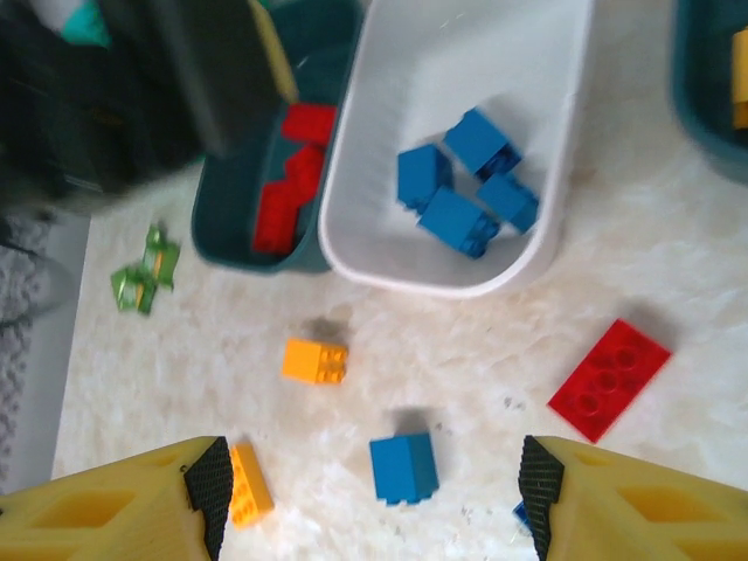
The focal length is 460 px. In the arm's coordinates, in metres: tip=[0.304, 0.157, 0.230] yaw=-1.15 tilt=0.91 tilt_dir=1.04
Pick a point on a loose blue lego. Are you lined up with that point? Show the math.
Loose blue lego: pixel (403, 469)
Spot straight below the gripper: (591, 422)
Error right in the picture ≈ -0.115 m
Error up in the picture ≈ -0.031 m
Picture right, in the arm's axes = (cos(yaw), sin(yaw)) = (cos(-1.15), sin(-1.15)) = (0.408, -0.913)
Picture up, in the arm's axes = (-sin(yaw), cos(yaw)) = (0.913, 0.408)
Move = error right × picture right + error up × picture up = -0.115 × (0.408, -0.913) + (-0.031) × (0.913, 0.408) = (-0.075, 0.092) m
Target = tip + move = (0.304, 0.157) + (-0.075, 0.092) = (0.229, 0.249) m
Length of the move = √((-0.075)² + 0.092²) = 0.119 m
Lined up (within 0.02 m)? 0.119 ≥ 0.02, so no
